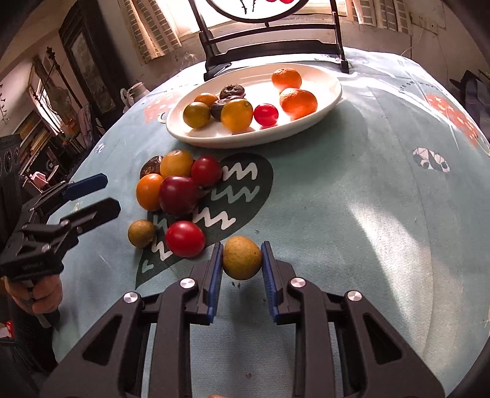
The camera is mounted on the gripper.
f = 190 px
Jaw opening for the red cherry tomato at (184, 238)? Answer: 3.0 centimeters
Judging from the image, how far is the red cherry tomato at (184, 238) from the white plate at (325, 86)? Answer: 26.9 centimeters
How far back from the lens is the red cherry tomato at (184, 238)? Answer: 13.1 centimeters
